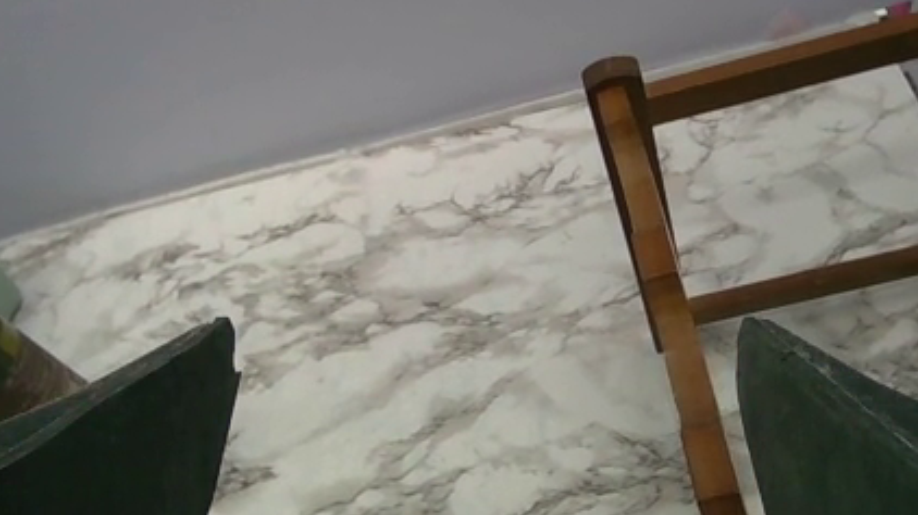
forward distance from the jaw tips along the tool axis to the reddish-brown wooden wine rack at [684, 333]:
113 mm.
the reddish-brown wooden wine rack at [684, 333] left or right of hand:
Right.
